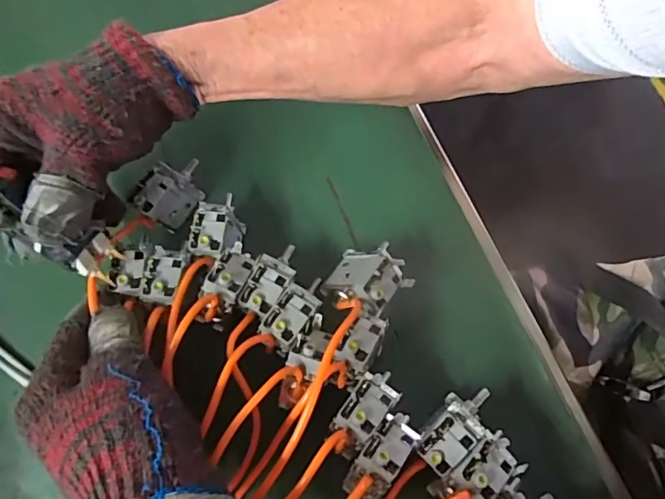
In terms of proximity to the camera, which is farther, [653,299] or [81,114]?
[653,299]

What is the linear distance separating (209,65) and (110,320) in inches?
6.61

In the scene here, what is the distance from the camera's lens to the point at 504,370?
35.6cm

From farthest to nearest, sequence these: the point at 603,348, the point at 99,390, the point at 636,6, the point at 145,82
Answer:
1. the point at 603,348
2. the point at 145,82
3. the point at 99,390
4. the point at 636,6

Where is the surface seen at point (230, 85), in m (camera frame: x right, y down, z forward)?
(-0.065, -0.105, 0.333)

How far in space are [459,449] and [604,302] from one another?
20.6 centimetres

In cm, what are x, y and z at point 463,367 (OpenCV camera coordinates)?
(9.1, 8.2, 35.5)

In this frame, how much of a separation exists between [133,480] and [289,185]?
9.54 inches

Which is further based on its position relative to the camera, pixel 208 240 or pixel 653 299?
pixel 653 299

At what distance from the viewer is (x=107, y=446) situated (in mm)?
255

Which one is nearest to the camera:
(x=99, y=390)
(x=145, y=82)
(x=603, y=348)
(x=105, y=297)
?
(x=99, y=390)

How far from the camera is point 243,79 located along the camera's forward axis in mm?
331

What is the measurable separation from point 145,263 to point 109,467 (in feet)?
0.45

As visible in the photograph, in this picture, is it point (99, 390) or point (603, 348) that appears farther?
point (603, 348)

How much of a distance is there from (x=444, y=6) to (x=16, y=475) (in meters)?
0.41

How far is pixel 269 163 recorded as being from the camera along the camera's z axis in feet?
1.37

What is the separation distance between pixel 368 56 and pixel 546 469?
285 millimetres

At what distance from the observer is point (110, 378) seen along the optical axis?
0.28m

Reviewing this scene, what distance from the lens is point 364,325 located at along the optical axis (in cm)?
32.6

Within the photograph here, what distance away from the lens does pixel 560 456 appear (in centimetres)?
33.1

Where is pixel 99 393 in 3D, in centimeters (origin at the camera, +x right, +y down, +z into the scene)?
(-11.9, 7.4, 26.9)

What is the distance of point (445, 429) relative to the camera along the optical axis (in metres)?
0.30

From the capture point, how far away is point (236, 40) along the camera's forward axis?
31.8 cm
